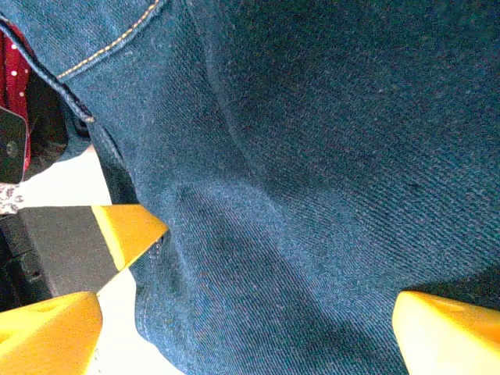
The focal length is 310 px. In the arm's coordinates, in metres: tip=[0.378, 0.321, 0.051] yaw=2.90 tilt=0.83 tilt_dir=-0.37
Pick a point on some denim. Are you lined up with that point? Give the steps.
Denim: pixel (309, 142)
Spot straight below the gripper: (304, 273)
Offset right in the image ≈ 0.001 m
Offset up in the image ≈ 0.048 m
Image right, in the arm's axes = (cos(yaw), sin(yaw)) = (cos(2.90), sin(2.90)) = (-0.971, 0.239)
Image up, in the arm's axes = (-sin(yaw), cos(yaw)) = (-0.239, -0.971)
Move = offset right · image right + offset up · image up = 0.001 · (-0.971, 0.239) + 0.048 · (-0.239, -0.971) = (-0.012, -0.046) m
New position = tip + move = (0.378, 0.321) + (-0.012, -0.046) = (0.366, 0.275) m
Distance to move = √((-0.012)² + (-0.046)²) = 0.048 m
Lined up (within 0.02 m)? 0.048 ≥ 0.02, so no
